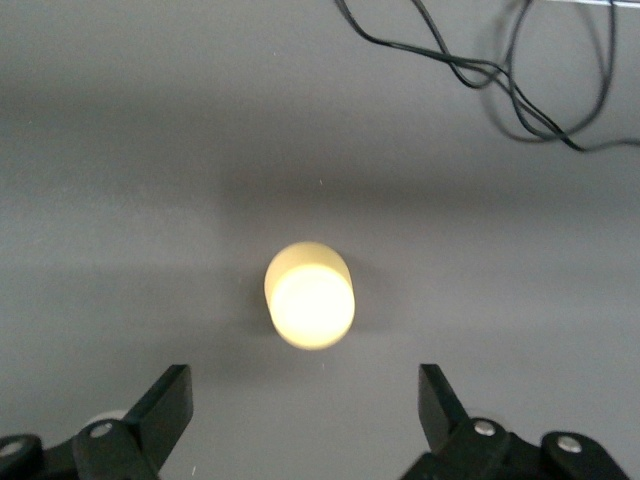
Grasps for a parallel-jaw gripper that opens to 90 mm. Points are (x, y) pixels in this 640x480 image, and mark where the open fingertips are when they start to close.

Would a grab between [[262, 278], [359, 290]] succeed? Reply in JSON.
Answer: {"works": true}

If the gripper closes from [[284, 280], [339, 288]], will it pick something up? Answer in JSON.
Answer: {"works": false, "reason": "too_narrow"}

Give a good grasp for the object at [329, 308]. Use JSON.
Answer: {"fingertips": [[257, 308], [360, 278]]}

